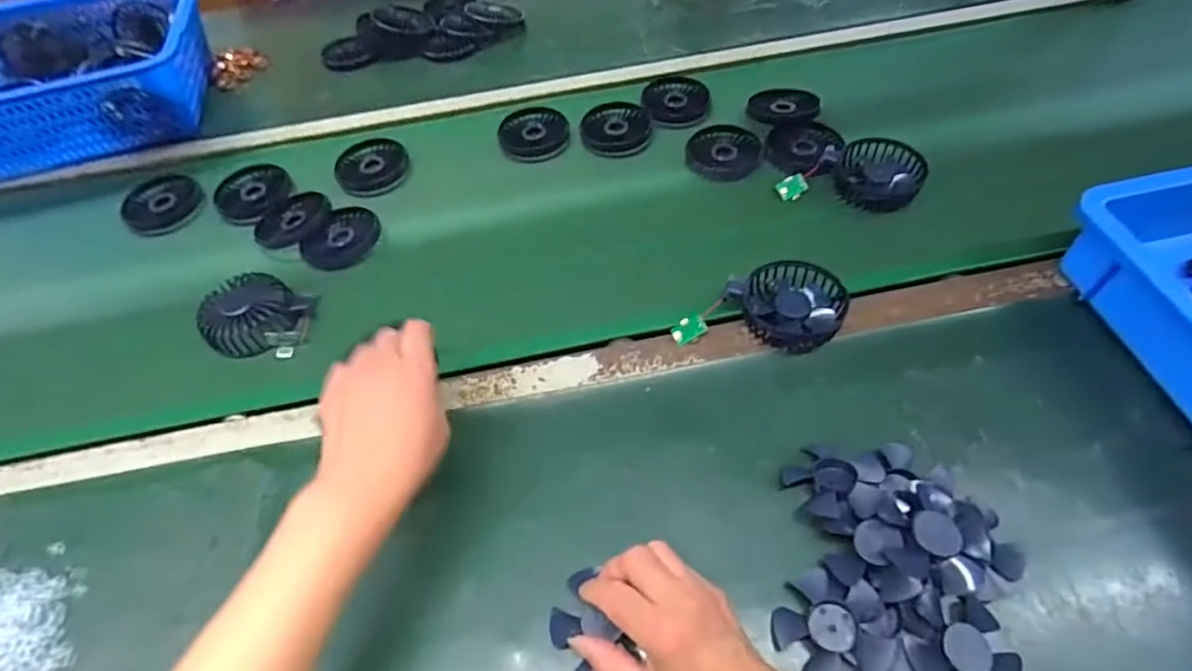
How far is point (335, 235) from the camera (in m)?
0.644
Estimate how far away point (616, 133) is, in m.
0.725
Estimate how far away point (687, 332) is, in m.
0.545
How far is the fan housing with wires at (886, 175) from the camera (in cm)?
64.2
